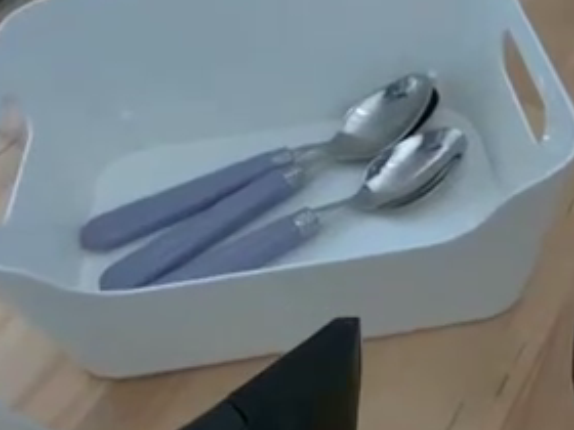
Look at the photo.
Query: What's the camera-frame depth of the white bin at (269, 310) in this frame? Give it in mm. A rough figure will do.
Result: 221mm
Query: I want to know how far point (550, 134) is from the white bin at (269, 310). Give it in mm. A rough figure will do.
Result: 109mm
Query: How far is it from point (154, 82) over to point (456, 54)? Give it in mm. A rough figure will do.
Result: 134mm
